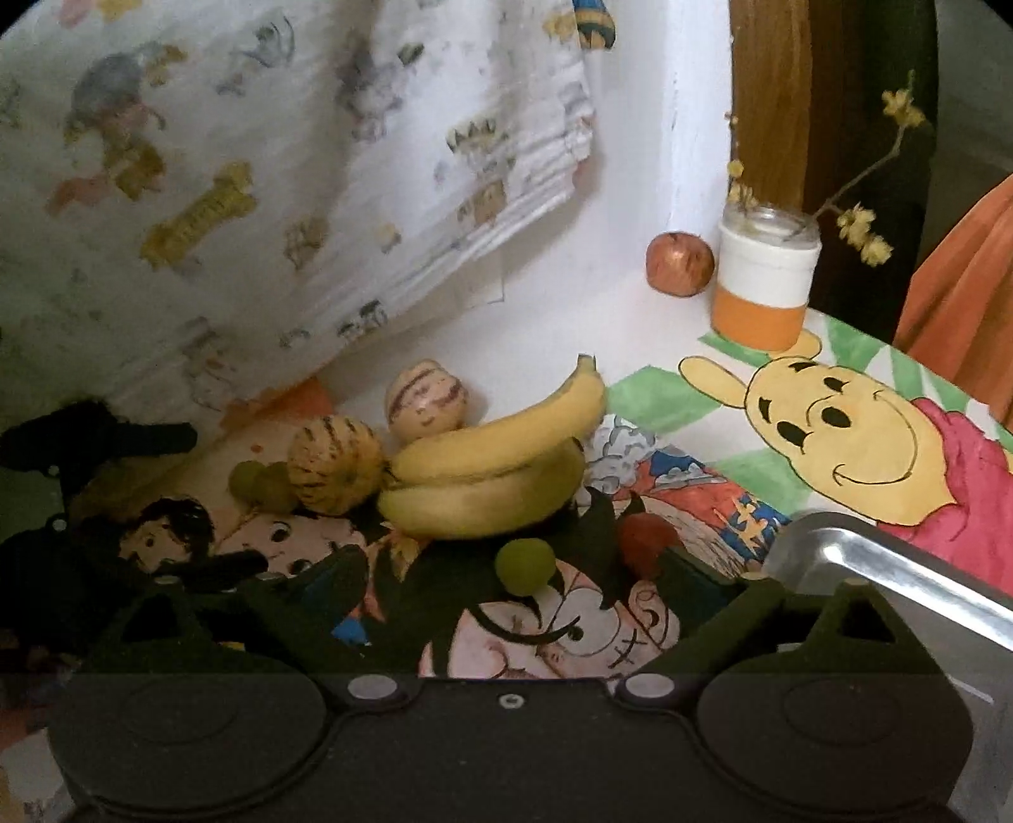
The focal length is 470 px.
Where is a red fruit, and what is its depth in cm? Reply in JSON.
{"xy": [645, 535], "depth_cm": 19.9}
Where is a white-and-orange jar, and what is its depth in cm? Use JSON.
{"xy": [768, 255], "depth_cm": 28.7}
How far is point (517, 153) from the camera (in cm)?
27.9
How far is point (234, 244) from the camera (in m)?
0.20
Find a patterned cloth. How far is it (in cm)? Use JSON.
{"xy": [233, 187], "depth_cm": 18.7}
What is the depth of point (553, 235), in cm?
37.4
